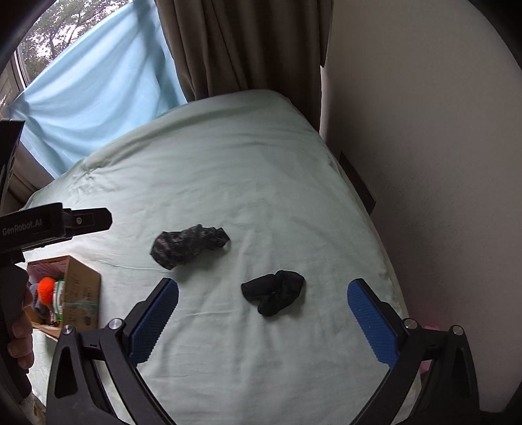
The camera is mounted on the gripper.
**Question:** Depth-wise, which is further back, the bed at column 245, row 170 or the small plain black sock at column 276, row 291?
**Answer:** bed

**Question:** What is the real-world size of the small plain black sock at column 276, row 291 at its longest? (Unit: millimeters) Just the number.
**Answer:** 84

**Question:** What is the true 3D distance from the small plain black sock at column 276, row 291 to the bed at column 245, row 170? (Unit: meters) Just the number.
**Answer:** 0.261

